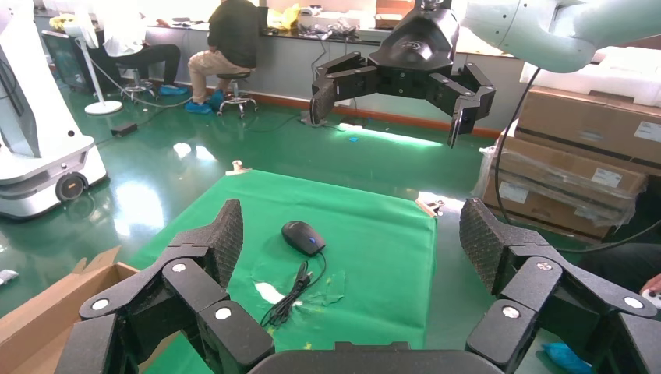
[request] Tell me the actual length of the black mouse.
1. 3 cm
2. 5 cm
3. 10 cm
4. 2 cm
[reply] 3
[request] Could you tell me the width of the black mouse?
1. 9 cm
2. 4 cm
3. 6 cm
4. 3 cm
[reply] 3
[request] Tell me the distance from the viewpoint to the black mouse.
1. 229 cm
2. 41 cm
3. 73 cm
4. 130 cm
[reply] 3
